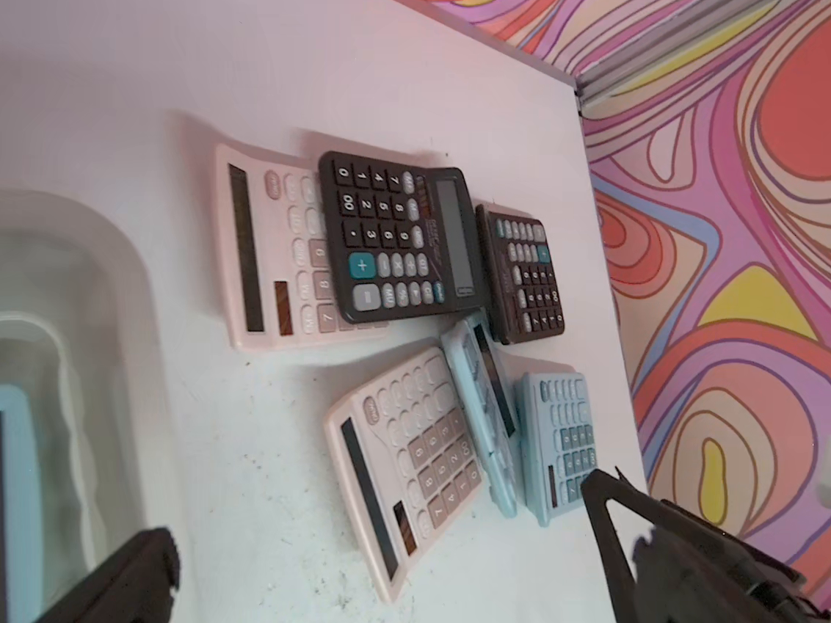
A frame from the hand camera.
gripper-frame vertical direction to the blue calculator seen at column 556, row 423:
down
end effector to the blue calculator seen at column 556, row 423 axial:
29.6 cm
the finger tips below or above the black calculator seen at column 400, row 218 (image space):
below
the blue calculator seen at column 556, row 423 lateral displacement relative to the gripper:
right 14.7 cm
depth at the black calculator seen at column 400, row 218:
38.9 cm
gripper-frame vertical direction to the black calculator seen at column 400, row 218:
down
